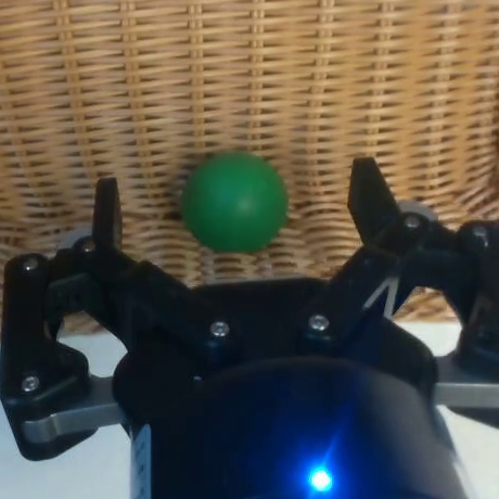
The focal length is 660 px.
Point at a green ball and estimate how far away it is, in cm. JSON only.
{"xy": [234, 194], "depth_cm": 26.0}
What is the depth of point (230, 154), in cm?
27.1
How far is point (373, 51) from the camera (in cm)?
26.5
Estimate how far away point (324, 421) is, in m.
0.112
